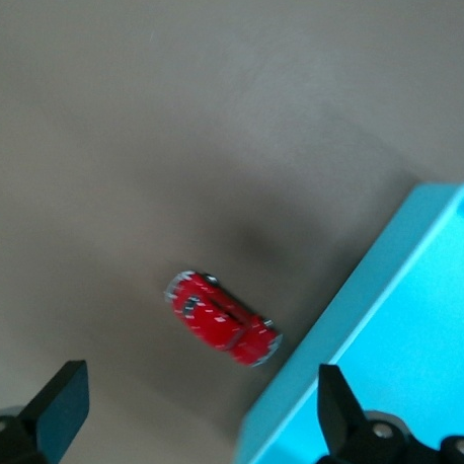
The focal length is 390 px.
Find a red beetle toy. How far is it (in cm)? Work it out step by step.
Pixel: (213, 314)
Opposite edges: (204, 340), (236, 299)
Size in pixels = √((236 − 204)² + (340 − 299)²) = 52 px
Real size ≈ 4.9 cm
Depth = focal length × real size / size in pixels = 390 × 4.9 / 52 = 36.8 cm
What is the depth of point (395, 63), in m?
0.34
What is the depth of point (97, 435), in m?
0.45
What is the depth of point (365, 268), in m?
0.34
